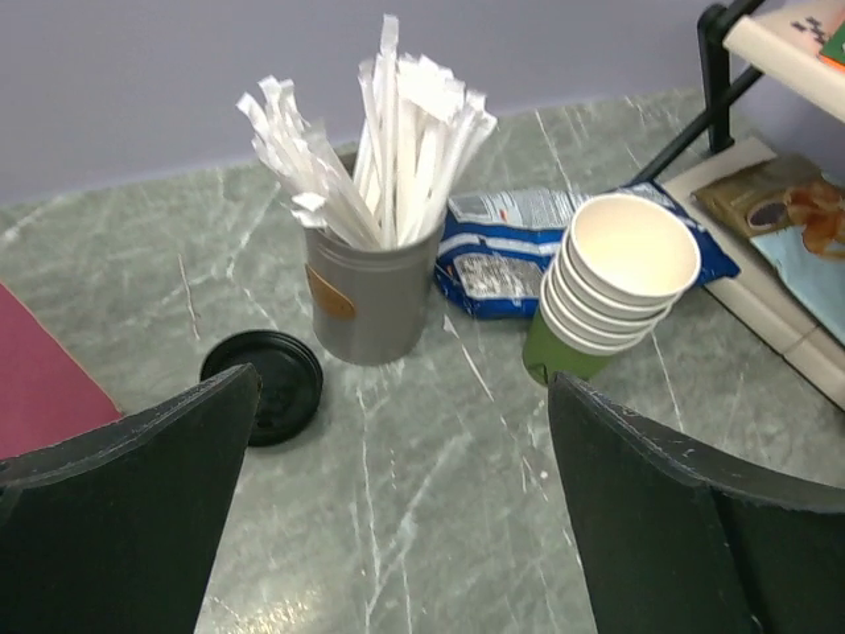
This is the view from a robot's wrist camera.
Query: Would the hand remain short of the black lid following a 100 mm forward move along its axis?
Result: yes
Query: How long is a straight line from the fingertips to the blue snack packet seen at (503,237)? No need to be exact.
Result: Roughly 399 mm.
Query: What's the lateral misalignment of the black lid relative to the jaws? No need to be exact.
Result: That's 108 mm to the left.
